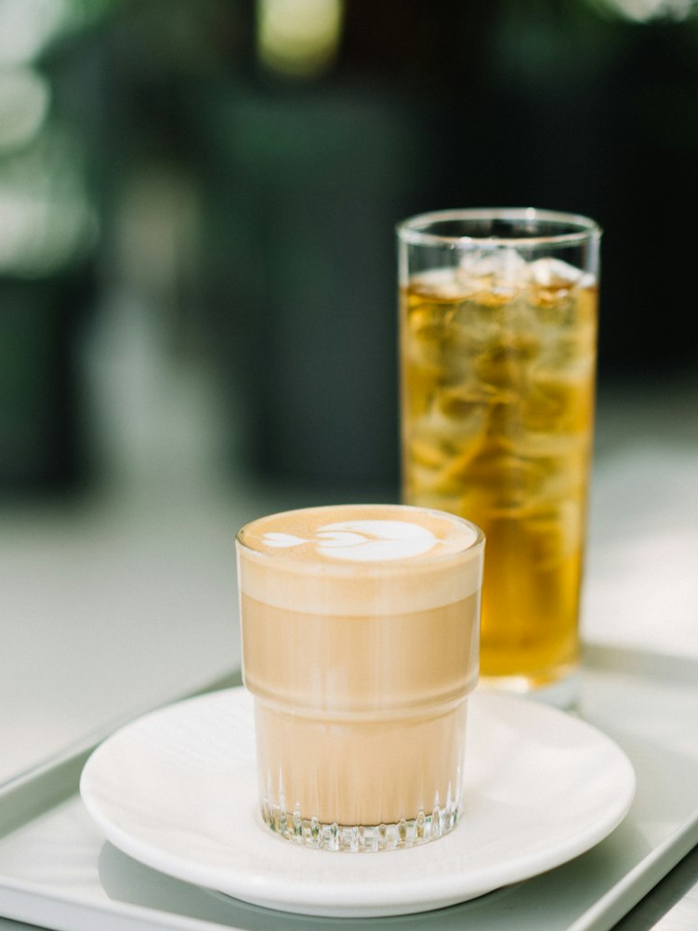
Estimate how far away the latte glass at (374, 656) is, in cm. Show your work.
Endpoints: (363, 504), (363, 851)
Real size ~ 10.6 cm
Size in pixels = 851 - 504 = 347 px
Focal length ~ 3260 px
Distance from the camera = focal length * real size / size in pixels = 3260 * 10.6 / 347 = 99.6 cm
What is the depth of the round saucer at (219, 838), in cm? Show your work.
Endpoints: (79, 793), (634, 800)
Real size ~ 17.0 cm
Size in pixels = sqrt((634 - 79)**2 + (800 - 793)**2) = 555 px
Distance from the camera = focal length * real size / size in pixels = 3260 * 17.0 / 555 = 99.9 cm
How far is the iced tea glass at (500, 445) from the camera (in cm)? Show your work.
Endpoints: (500, 207), (500, 683)
Real size ~ 16.6 cm
Size in pixels = 683 - 207 = 476 px
Distance from the camera = focal length * real size / size in pixels = 3260 * 16.6 / 476 = 113.7 cm
